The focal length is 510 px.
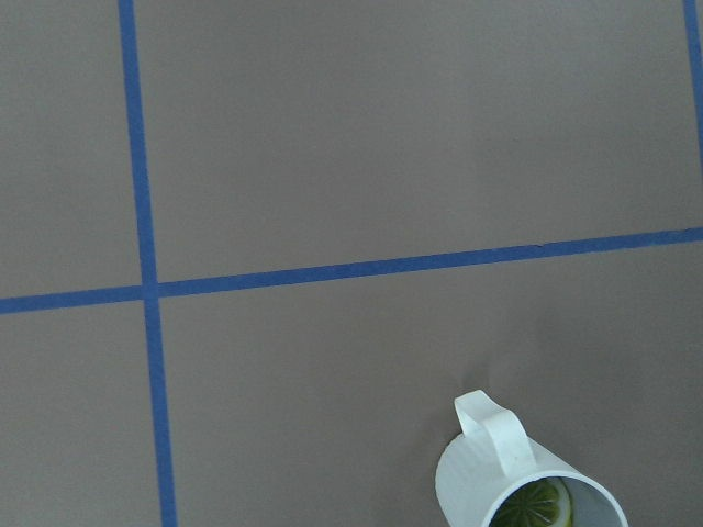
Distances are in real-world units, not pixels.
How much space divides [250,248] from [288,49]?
0.453 ft

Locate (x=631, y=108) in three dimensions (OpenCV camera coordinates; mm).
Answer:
(201, -114, 367)

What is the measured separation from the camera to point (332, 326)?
1.138 ft

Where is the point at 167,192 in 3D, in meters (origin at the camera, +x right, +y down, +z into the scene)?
(-0.123, -0.049, 0.340)

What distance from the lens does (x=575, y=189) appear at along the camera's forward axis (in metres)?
0.362

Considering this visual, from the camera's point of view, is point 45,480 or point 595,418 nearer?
point 45,480

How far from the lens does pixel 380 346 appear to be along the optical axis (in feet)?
1.145

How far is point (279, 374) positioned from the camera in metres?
0.343

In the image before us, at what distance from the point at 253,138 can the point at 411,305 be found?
0.512 feet

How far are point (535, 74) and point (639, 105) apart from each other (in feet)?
0.264

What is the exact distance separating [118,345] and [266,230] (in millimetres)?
123

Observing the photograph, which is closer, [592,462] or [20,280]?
[20,280]

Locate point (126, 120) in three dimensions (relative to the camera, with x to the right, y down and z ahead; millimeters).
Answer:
(-149, -97, 338)

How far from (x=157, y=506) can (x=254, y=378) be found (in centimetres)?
10.4

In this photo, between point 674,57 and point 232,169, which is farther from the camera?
point 674,57

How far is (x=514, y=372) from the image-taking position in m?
0.355

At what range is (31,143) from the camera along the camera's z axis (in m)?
0.333

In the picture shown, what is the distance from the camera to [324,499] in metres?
0.344

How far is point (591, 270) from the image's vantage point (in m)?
0.362

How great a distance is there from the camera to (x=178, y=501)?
1.102 ft

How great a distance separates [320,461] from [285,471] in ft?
0.079
